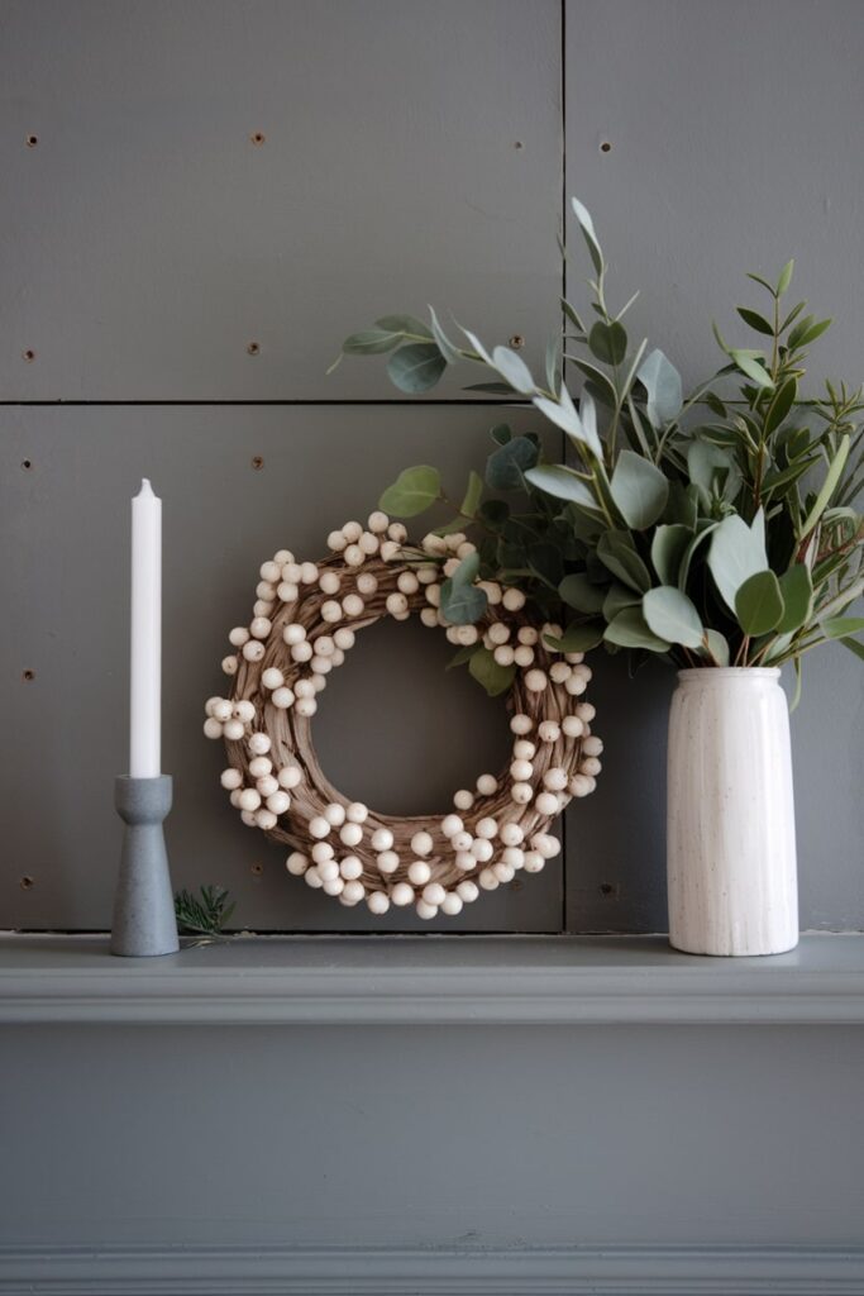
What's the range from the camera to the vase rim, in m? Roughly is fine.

About 1.2 m

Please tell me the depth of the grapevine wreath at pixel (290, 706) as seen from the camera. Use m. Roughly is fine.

About 1.3 m

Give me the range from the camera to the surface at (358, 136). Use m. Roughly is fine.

About 1.4 m

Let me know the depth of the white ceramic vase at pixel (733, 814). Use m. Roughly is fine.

About 1.2 m

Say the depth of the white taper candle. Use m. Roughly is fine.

About 1.3 m

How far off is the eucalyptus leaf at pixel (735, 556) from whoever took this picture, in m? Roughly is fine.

About 1.2 m

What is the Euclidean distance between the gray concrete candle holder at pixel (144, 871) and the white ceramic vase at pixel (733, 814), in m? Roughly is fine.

About 0.4 m

